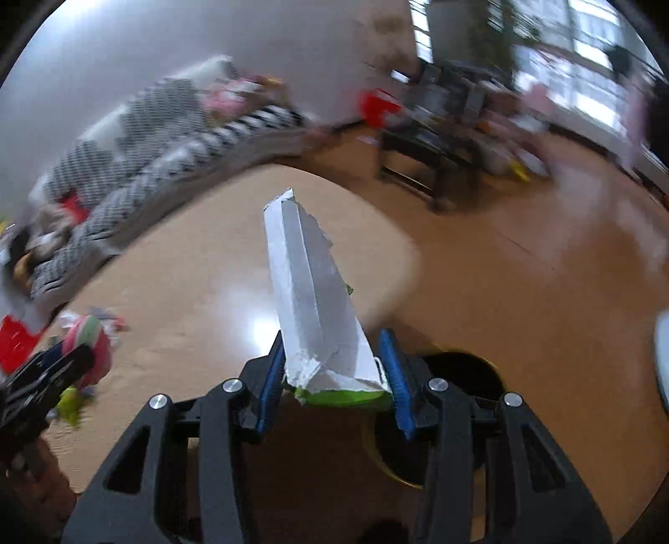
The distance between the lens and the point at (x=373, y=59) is 1.630 m.
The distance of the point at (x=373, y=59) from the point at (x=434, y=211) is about 1.701 m.
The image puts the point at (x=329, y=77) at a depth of 1.588 m.
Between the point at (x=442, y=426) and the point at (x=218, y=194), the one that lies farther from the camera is the point at (x=218, y=194).
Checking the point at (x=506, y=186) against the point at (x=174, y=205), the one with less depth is the point at (x=174, y=205).
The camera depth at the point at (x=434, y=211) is 1.044 m.
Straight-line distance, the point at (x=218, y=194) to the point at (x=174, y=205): 0.494 m.
